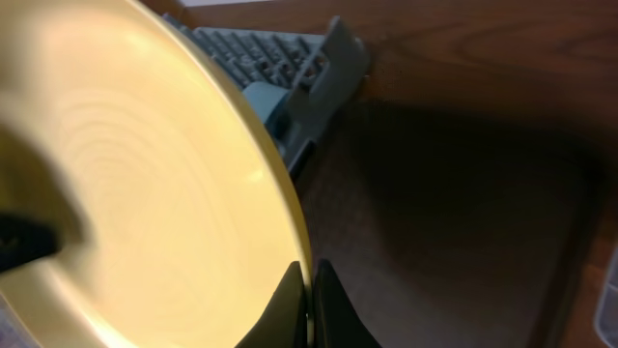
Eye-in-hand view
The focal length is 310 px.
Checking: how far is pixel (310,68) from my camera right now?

39.9 centimetres

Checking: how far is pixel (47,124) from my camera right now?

13.7 centimetres

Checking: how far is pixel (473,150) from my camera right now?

34.3 centimetres

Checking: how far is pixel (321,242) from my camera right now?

38.4 centimetres

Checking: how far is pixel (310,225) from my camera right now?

40.1 centimetres

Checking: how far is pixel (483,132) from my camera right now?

34.7 centimetres

